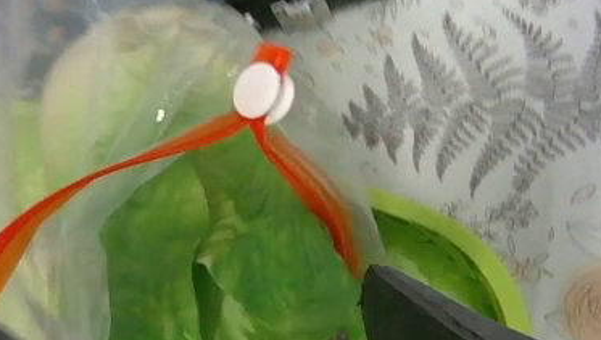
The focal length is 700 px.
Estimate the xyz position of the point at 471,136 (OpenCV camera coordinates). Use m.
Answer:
(0.087, -0.017, 0.392)

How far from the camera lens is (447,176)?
390 millimetres

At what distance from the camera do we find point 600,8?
391mm

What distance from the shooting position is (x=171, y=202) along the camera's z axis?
20.7cm

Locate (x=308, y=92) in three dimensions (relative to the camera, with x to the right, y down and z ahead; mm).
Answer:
(3, -45, 417)

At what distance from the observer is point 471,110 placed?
39.5 centimetres

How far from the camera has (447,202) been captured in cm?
38.7

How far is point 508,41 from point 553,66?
2.6 cm

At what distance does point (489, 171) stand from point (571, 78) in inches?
2.42

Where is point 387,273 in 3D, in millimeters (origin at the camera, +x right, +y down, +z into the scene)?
(16, 21, 143)

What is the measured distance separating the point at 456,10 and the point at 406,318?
0.309 meters

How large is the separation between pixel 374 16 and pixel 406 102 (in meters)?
0.055

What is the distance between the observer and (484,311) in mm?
318

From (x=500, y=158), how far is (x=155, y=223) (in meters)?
0.233

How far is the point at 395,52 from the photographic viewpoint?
0.412 meters

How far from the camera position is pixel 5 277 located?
162mm

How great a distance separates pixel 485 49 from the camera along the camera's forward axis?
40.0cm
